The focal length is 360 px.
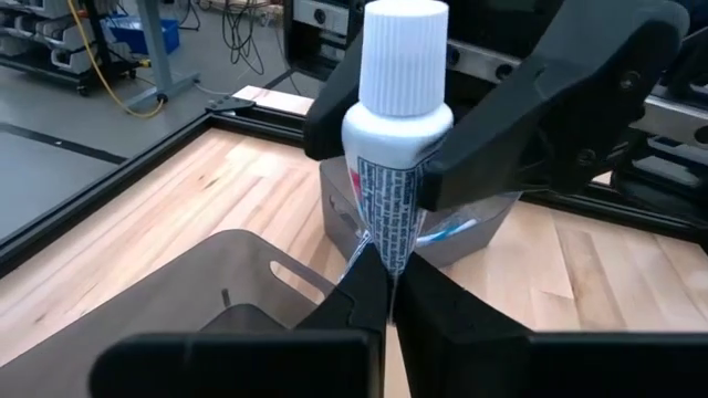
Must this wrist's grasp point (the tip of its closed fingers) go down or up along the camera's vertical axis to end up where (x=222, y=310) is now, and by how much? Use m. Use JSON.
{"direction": "down", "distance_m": 0.076}

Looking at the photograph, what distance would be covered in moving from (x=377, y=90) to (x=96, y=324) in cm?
23.9

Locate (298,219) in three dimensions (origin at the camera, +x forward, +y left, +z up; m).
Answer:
(0.424, 0.069, -0.020)

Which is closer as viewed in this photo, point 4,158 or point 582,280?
point 582,280

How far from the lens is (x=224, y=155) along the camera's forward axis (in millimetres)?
512

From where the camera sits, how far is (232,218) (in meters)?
0.412

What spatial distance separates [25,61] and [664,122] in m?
3.425

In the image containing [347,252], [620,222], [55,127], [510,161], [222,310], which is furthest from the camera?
[55,127]

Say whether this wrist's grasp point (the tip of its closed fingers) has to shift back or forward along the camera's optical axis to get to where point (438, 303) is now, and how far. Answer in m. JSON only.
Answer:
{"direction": "back", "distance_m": 0.040}

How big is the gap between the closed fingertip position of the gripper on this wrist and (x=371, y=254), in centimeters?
1.4

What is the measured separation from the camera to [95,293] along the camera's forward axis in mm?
316

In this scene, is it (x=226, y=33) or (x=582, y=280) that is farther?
(x=226, y=33)

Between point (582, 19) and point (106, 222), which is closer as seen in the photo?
point (582, 19)

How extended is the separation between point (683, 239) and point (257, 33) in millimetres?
3685

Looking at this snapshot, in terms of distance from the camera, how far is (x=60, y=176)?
176.3 cm

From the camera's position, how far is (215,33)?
12.629 ft

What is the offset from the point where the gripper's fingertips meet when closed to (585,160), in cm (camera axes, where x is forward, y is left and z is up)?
(0.5, -6.4, 3.2)

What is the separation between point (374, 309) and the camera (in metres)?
0.068

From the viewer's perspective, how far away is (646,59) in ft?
0.308

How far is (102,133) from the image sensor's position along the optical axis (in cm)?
211.3

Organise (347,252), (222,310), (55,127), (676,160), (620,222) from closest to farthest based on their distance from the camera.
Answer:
(676,160)
(222,310)
(347,252)
(620,222)
(55,127)

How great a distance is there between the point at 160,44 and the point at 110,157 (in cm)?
97.1

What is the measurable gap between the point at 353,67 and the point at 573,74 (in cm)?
5.6

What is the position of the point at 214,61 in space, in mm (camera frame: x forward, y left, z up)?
(3221, 1291, 1276)

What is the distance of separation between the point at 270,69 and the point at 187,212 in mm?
3037

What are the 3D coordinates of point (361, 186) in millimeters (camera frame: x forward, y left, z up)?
(82, -1, 4)

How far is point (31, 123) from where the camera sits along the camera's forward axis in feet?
6.922
